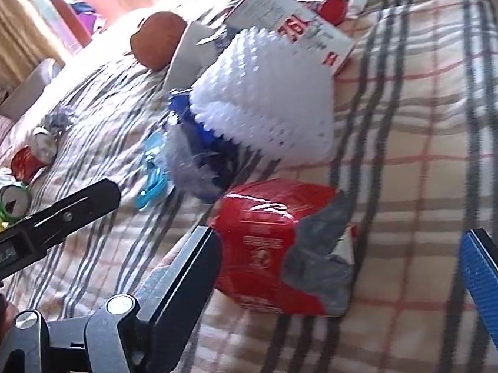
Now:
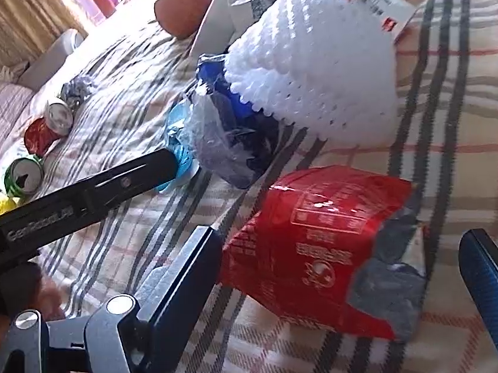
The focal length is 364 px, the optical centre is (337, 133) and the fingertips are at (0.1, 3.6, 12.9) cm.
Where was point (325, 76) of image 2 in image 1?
[270, 107]
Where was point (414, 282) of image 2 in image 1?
[344, 270]
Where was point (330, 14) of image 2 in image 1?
[273, 54]
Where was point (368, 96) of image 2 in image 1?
[306, 121]
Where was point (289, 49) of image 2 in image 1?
[240, 85]
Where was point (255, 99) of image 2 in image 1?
[216, 127]
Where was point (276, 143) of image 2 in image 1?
[238, 164]
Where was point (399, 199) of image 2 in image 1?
[325, 201]
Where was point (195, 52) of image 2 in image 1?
[168, 85]
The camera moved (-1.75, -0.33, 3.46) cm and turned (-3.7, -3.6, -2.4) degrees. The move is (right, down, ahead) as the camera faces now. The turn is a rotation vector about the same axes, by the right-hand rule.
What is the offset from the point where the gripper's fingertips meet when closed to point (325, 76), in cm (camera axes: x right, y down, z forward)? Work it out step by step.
Match in image 1: (270, 107)
Lens distortion: small
Corrected for the turn = (270, 107) rotated by (3.7, 3.6, 2.4) degrees = (295, 81)
Shift in x = 295 - 325 = -30 px
Pixels from centre = 295 - 337 = -42 px
Depth = (focal length * move right - pixels from centre * move ahead) / shift = (364 * (-1.75) - (-42) * 3.46) / (-30) = (-637 - (-145.32)) / (-30) = -491.68 / (-30) = 16.4 cm
Right of the camera = (x - centre x) * depth / focal length = (325 - 337) * 16.4 / 364 = -0.5 cm
Down from the camera = (y - centre y) * depth / focal length = (76 - 133) * 16.4 / 364 = -2.6 cm
Offset = (right, down, depth) - fingertips = (-0.5, -2.6, 16.4) - (0.1, 3.6, 12.9) = (-0.6, -6.2, 3.5) cm
Would closing now pinch that exact spot? no
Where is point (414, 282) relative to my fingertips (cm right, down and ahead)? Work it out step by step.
Match in image 1: (344, 270)
Lens distortion: too large to triangulate
Estimated depth ≈ 11.1 cm
Right of the camera ≈ 2.5 cm
Down from the camera ≈ 4.9 cm
Offset = (right, down, depth) - fingertips = (2.5, 4.9, 11.1) - (0.1, 3.6, 12.9) = (2.4, 1.3, -1.8) cm
Would closing now pinch that exact spot? maybe
